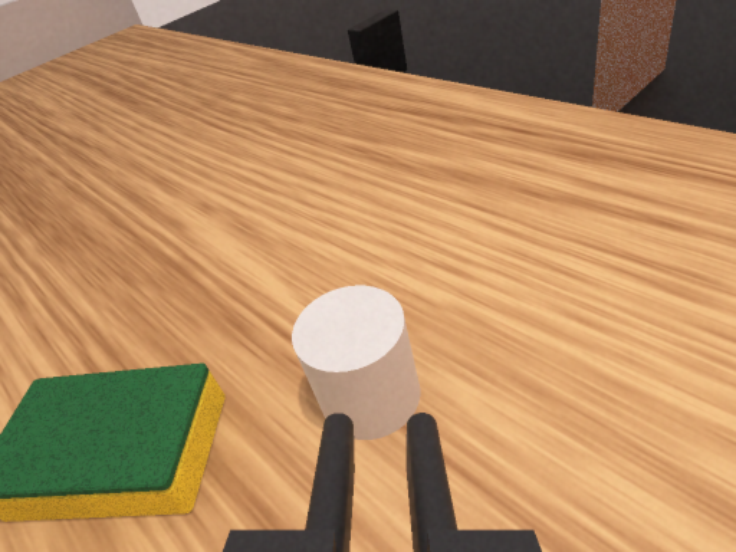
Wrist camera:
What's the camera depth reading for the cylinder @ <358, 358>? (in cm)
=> about 24.7 cm
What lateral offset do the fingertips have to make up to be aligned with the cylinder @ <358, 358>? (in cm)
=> left 0.9 cm
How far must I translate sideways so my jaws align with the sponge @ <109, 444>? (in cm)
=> left 13.6 cm
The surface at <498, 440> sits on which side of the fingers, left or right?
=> right
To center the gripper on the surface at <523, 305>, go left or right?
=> right
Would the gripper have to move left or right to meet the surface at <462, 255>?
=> right
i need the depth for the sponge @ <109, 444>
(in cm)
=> about 27.2 cm
